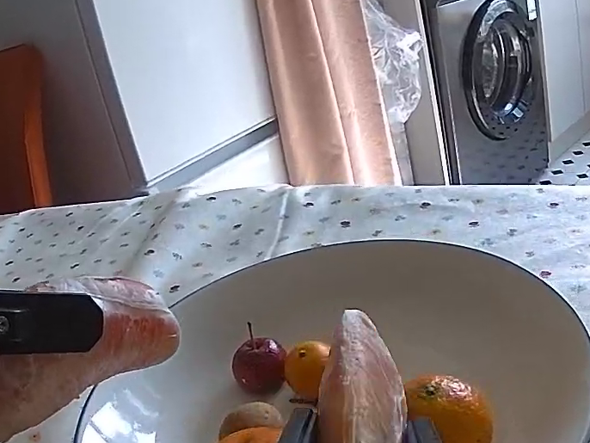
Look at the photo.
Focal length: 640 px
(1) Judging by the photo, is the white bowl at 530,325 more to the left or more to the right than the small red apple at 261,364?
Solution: right
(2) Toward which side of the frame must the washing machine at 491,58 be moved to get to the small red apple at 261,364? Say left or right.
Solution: left
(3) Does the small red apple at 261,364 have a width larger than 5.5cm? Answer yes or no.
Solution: no
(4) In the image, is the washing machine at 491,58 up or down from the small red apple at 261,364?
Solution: up
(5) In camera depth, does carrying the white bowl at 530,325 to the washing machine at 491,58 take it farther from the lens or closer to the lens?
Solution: farther
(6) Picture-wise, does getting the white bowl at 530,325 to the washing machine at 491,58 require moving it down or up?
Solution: up
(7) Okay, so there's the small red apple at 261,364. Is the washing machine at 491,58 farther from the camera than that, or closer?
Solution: farther
